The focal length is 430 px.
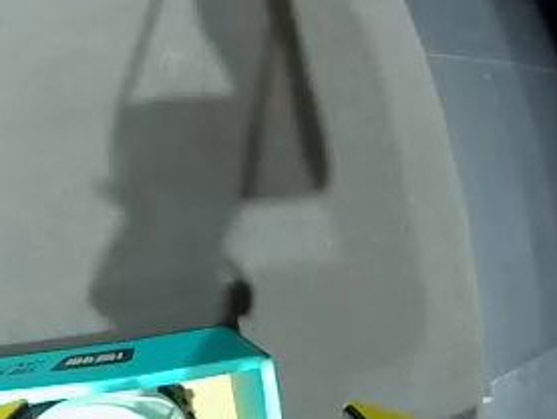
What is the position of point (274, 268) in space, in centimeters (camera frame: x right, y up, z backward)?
(-0.3, -5.3, -38.0)

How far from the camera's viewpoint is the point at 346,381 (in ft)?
1.259

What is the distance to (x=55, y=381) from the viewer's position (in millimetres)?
205

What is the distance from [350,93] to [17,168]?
334mm

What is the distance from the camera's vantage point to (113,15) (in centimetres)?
37.6

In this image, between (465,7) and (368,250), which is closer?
(368,250)

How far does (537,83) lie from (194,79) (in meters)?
1.842

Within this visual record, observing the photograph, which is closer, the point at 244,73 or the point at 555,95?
the point at 244,73

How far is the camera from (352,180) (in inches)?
16.32

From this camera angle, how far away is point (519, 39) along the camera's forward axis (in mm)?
1643

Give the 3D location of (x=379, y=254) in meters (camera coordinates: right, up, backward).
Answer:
(0.100, -0.042, -0.411)

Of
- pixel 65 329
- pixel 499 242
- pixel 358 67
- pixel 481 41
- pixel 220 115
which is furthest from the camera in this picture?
pixel 481 41

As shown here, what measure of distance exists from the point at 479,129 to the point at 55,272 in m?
1.532

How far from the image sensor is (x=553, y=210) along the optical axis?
1.544 metres

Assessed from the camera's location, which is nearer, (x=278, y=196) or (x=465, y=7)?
(x=278, y=196)

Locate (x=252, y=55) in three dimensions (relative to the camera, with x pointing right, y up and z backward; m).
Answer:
(-0.022, 0.154, -0.407)

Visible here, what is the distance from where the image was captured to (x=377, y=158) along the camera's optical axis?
1.399 ft

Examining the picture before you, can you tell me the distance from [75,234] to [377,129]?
31.1 cm

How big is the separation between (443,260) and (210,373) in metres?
0.306

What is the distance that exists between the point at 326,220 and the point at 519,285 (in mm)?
1392

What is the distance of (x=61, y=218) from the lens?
13.22 inches

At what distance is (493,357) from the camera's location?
136.2 centimetres

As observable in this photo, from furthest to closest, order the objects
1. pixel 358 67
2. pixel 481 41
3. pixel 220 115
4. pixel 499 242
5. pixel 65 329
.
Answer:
pixel 481 41 → pixel 499 242 → pixel 358 67 → pixel 220 115 → pixel 65 329
